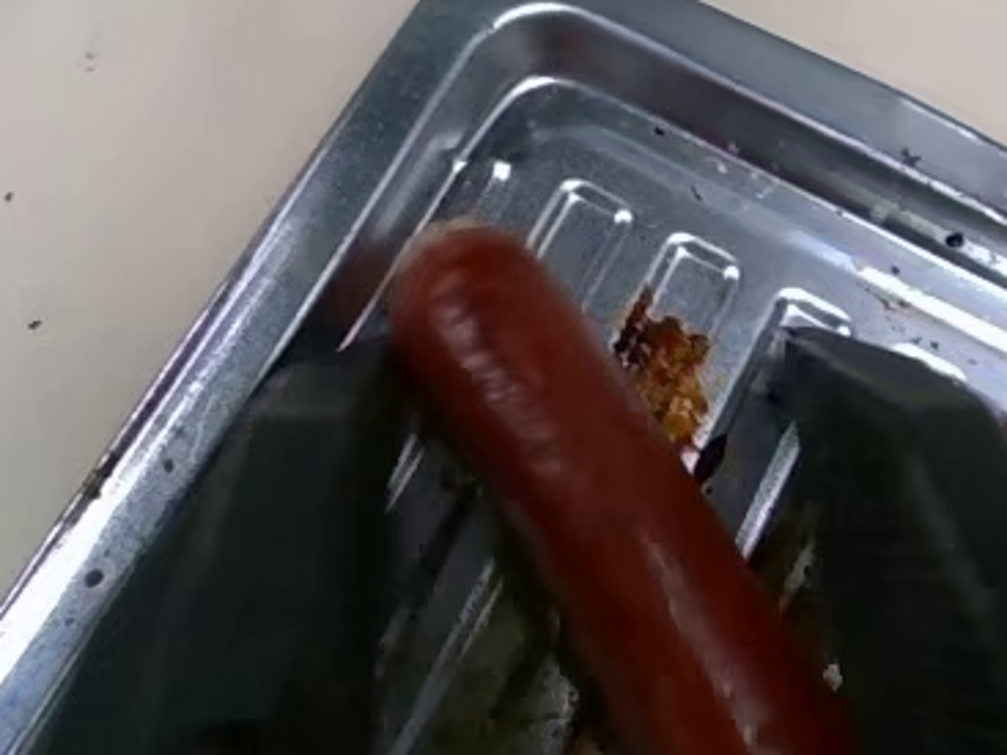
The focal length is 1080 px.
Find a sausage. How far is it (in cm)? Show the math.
Pixel: (629, 569)
Edges: (571, 635), (734, 544)
Size in the image = sqrt((734 - 571)^2 + (635 - 544)^2) = 187 px
Real size: about 1.5 cm
Distance from the camera = focal length * real size / size in the image = 1080 * 1.5 / 187 = 8.7 cm
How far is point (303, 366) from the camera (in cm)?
8.8
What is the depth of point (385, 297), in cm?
10.5
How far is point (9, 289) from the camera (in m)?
0.112
